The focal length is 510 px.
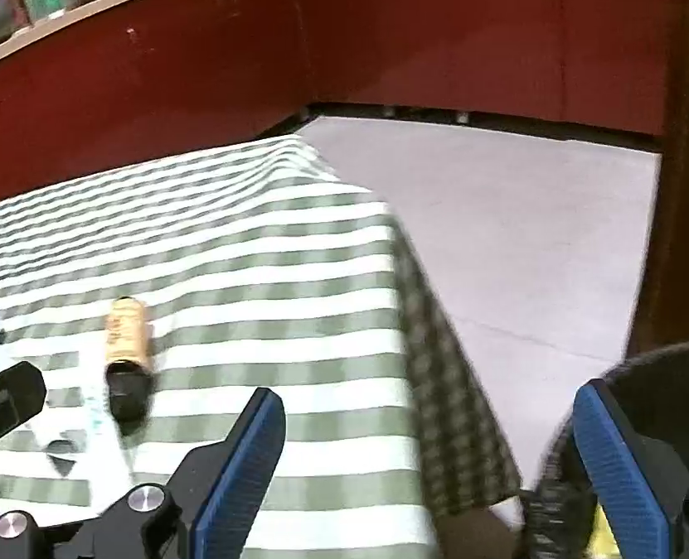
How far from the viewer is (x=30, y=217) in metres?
0.50

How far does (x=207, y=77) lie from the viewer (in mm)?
1572

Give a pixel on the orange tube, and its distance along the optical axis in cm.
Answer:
(130, 344), 22.6 cm

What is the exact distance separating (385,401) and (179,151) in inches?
61.47

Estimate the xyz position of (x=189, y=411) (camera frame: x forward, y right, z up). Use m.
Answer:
(0.205, -0.067, -0.055)

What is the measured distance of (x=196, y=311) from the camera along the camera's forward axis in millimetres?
258

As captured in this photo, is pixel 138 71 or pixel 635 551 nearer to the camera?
pixel 635 551

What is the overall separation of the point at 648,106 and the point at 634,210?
0.39m

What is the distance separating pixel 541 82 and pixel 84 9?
1410mm

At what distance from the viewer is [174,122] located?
152.4cm

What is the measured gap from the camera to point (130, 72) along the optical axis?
4.416 feet

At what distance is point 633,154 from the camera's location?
4.608ft

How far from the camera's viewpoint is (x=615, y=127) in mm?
1394

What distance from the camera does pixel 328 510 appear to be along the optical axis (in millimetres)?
161

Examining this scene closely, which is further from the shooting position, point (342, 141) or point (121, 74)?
point (342, 141)

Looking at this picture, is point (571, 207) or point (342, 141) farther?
point (342, 141)

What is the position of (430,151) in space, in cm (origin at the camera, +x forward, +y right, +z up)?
(165.1, 28.2, 43.1)

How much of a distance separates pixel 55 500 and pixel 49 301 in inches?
6.68
